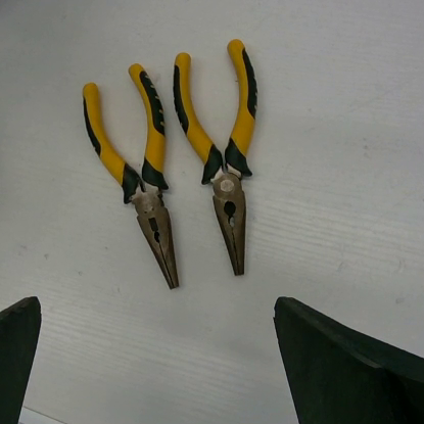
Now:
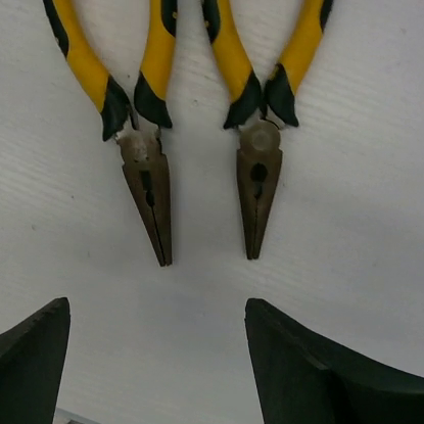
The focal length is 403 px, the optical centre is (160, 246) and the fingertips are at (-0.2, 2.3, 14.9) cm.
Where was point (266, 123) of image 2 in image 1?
[228, 174]
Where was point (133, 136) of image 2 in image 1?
[142, 196]
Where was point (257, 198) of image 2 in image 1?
[232, 225]
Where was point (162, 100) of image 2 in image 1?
[160, 172]
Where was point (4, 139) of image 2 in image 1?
[62, 215]
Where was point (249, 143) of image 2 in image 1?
[219, 188]
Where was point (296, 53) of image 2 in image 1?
[239, 130]
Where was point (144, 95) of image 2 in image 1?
[148, 170]
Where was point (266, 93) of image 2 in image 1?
[225, 157]
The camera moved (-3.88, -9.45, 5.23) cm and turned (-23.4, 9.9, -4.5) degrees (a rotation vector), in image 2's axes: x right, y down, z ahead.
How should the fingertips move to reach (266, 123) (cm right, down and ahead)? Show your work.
Match in image 1: (228, 174)
Lens distortion: small
With the camera's turn undone = (228, 174) rotated by (23.4, -9.9, 4.5) degrees = (176, -14)
Shift in y = -14 - 123 = -137 px
Pixels from centre = -14 - 246 = -260 px
Depth = (focal length × move down - pixels from centre × move ahead) / shift = (403 × (-9.45) - (-260) × 5.23) / (-137) = (-3808.35 - (-1359.8)) / (-137) = -2448.55 / (-137) = 17.9 cm
Right of the camera = (x - centre x) × depth / focal length = (266 - 160) × 17.9 / 403 = 4.7 cm
Down from the camera = (y - centre y) × depth / focal length = (123 - 246) × 17.9 / 403 = -5.5 cm
Offset = (right, down, depth) - fingertips = (4.7, -5.5, 17.9) - (-0.2, 2.3, 14.9) = (4.9, -7.8, 3.0) cm
Between the fingers? no
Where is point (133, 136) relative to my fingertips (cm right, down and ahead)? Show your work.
Match in image 1: (142, 196)
Lens distortion: small
With the camera's turn undone = (142, 196) rotated by (23.4, -9.9, 4.5) degrees = (74, 0)
Shift in y = 0 - 136 = -136 px
Pixels from centre = 0 - 246 = -246 px
Depth = (focal length × move down - pixels from centre × move ahead) / shift = (403 × (-9.45) - (-246) × 5.23) / (-136) = (-3808.35 - (-1286.58)) / (-136) = -2521.77 / (-136) = 18.5 cm
Right of the camera = (x - centre x) × depth / focal length = (133 - 160) × 18.5 / 403 = -1.2 cm
Down from the camera = (y - centre y) × depth / focal length = (136 - 246) × 18.5 / 403 = -5.0 cm
Offset = (right, down, depth) - fingertips = (-1.2, -5.0, 18.5) - (-0.2, 2.3, 14.9) = (-1.0, -7.3, 3.6) cm
Between the fingers? no
